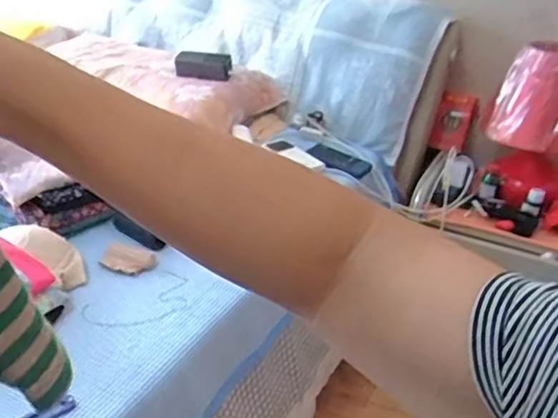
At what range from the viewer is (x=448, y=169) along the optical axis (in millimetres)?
1327

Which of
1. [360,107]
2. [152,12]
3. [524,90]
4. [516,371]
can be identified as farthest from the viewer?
[152,12]

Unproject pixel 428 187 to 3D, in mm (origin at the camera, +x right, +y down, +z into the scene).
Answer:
(349, -51, 1335)

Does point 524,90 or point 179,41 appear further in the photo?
point 179,41

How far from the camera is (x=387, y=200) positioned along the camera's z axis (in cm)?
124.7

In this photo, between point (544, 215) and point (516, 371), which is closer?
point (516, 371)

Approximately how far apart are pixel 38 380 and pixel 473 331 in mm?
269

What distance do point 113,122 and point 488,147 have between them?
131.5 cm

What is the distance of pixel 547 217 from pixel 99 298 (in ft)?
3.004

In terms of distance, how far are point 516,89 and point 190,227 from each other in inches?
41.73

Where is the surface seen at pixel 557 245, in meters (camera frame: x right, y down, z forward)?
(0.583, 0.076, 1.197)

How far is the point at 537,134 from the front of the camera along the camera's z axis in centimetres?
120.4

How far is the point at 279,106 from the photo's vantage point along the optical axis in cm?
140.8

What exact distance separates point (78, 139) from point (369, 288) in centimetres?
18.7

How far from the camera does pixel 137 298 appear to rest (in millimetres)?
850

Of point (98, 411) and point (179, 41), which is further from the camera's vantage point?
point (179, 41)

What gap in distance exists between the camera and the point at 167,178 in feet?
1.087

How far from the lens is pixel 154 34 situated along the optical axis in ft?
5.435

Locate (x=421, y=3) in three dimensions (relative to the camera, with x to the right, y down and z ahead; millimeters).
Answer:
(315, -454, 1269)

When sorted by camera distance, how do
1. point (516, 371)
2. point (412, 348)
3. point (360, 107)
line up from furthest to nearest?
1. point (360, 107)
2. point (412, 348)
3. point (516, 371)

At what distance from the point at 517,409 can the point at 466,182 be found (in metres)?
1.137

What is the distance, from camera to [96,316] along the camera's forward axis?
81.1 cm

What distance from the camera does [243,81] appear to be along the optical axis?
4.452 ft
